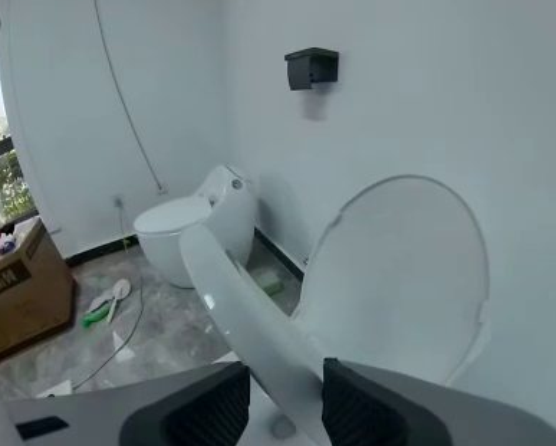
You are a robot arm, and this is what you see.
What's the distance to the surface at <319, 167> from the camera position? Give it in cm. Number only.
85.9
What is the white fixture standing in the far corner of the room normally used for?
It is normally used as a toilet for the disposal of human waste.
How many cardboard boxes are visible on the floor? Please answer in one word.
One
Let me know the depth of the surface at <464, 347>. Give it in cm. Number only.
20.3
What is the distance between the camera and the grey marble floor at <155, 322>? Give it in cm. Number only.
95.1
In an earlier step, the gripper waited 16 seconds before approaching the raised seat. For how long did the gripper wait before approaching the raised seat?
The gripper waited 16 seconds before approaching the raised seat.
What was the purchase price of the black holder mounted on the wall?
The purchase price of the black holder cannot be determined from the photo.
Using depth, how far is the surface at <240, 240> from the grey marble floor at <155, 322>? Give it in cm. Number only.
61.6
